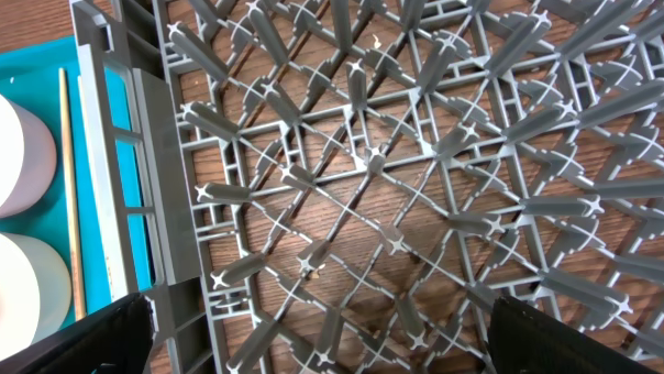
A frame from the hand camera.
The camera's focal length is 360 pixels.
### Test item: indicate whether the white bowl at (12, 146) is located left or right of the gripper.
left

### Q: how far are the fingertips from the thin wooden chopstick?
about 33.5 cm

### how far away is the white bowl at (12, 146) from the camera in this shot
about 28.1 cm

